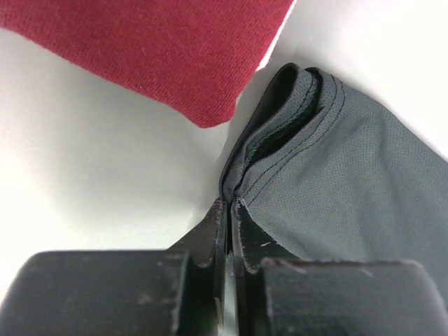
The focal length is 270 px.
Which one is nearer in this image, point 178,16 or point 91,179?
point 178,16

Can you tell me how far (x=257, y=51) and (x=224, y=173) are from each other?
0.243 ft

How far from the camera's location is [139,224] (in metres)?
0.145

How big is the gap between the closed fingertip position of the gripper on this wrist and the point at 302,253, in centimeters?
6.8

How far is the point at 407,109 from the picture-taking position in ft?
0.466

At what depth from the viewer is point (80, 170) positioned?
0.124 m

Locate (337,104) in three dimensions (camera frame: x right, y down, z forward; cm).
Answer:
(5.0, -2.9, 12.5)

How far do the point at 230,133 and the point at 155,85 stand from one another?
2.44 inches

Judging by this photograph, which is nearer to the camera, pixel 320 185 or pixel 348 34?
pixel 348 34

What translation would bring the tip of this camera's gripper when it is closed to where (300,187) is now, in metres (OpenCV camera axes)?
(0.039, -0.009, 0.000)

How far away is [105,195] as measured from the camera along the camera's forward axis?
13.3 centimetres

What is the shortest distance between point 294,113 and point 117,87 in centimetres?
7.6

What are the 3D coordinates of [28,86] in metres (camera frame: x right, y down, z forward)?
(-0.076, -0.031, 0.103)

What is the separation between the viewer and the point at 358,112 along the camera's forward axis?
0.132 meters

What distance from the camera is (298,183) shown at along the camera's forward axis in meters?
0.148

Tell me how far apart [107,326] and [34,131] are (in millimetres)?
111

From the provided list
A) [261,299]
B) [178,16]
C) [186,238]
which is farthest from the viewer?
[186,238]

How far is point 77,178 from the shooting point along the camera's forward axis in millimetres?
125

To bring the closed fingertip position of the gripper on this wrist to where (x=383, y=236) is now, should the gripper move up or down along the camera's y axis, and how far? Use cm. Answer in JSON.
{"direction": "down", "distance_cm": 2.9}

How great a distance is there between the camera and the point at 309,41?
0.115m

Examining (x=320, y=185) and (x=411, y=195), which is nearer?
(x=320, y=185)

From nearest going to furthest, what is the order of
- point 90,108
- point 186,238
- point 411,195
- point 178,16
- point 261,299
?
point 261,299
point 178,16
point 186,238
point 90,108
point 411,195

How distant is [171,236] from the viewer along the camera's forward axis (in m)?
0.154

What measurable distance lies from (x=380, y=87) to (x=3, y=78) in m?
0.161

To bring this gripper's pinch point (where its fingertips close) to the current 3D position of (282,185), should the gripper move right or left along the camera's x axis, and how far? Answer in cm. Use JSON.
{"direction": "right", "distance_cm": 2.8}

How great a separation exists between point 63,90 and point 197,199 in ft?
0.255

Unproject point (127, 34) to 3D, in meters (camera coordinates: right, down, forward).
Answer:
(-0.023, -0.031, 0.062)
